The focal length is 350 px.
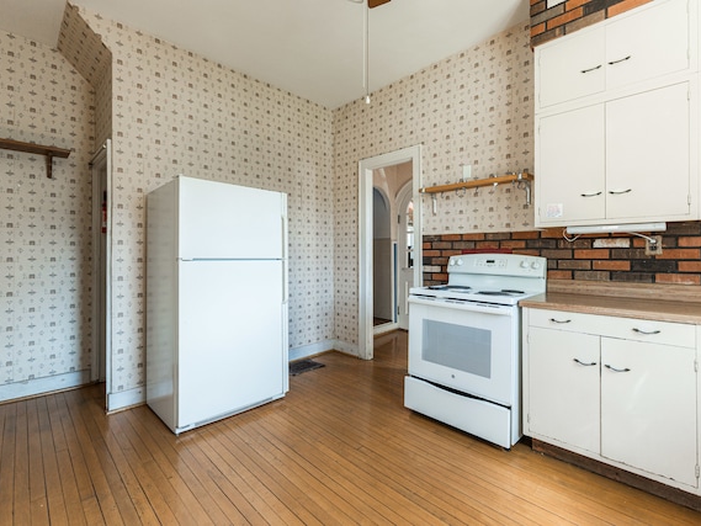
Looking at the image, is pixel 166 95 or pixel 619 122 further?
pixel 166 95

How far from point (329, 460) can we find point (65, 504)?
1.28 metres

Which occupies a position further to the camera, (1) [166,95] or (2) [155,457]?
(1) [166,95]

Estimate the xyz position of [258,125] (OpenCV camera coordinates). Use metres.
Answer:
(-0.94, -1.40, 3.56)

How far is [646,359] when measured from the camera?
5.53 ft

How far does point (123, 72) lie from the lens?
105 inches

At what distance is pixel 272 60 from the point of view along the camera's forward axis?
3210 mm

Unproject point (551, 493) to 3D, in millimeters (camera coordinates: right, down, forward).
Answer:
(997, 1144, 1741)

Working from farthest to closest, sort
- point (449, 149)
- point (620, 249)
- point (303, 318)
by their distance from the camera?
point (303, 318) → point (449, 149) → point (620, 249)

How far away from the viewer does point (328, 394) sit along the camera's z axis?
9.73 ft

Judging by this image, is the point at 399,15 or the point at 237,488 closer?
the point at 237,488

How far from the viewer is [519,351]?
2135mm

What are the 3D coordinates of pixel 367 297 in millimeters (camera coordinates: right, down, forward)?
(192, 385, 3907)

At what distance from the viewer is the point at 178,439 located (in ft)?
7.40

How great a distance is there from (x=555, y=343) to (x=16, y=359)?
3.95 metres

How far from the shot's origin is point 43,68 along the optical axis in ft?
9.61

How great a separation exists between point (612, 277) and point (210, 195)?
2693 millimetres

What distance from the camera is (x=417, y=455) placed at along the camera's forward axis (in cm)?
207

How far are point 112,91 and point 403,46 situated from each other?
2.33m

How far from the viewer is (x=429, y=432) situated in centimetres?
233

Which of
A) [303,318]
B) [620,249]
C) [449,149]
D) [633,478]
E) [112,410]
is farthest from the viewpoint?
[303,318]

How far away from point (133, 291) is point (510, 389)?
110 inches

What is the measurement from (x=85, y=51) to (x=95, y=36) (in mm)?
312
